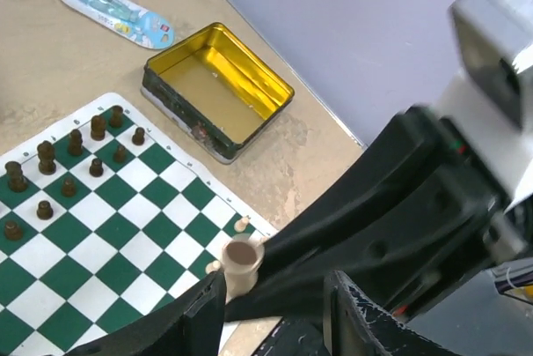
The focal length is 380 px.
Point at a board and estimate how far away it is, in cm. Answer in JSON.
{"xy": [100, 263], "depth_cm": 42.7}
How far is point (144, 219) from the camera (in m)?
0.47
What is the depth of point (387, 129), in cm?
16.2
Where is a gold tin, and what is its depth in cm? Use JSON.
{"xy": [212, 85], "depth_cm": 61.0}
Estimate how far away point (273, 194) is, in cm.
58.3
